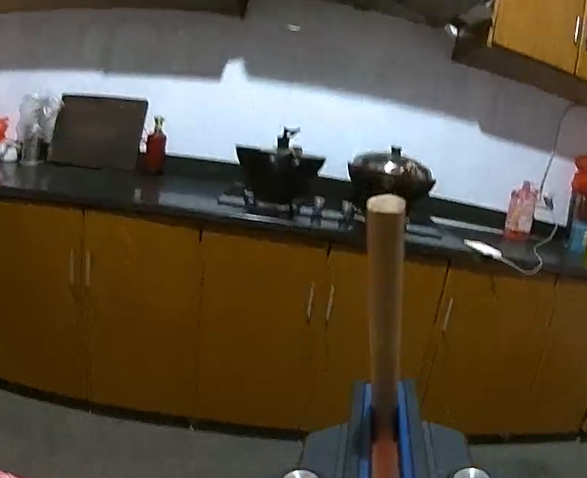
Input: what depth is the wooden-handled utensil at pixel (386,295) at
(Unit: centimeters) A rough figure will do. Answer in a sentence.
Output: The estimated depth of the wooden-handled utensil at pixel (386,295) from the camera is 9 centimeters.
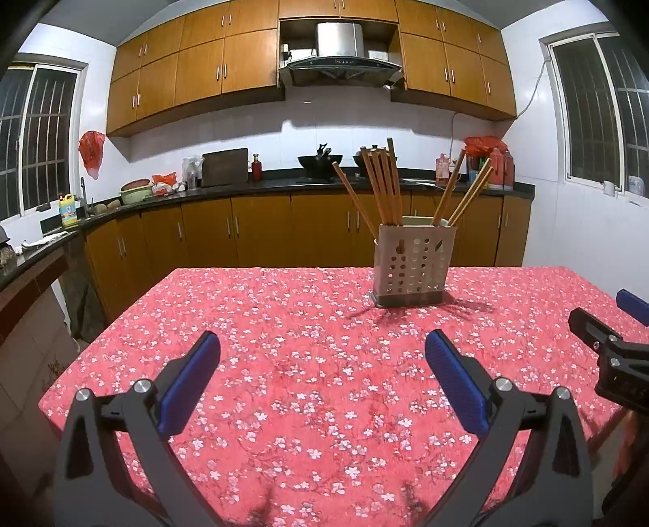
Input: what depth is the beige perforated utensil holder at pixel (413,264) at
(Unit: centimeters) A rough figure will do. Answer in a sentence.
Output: The estimated depth of the beige perforated utensil holder at pixel (413,264) from the camera is 39 centimeters.
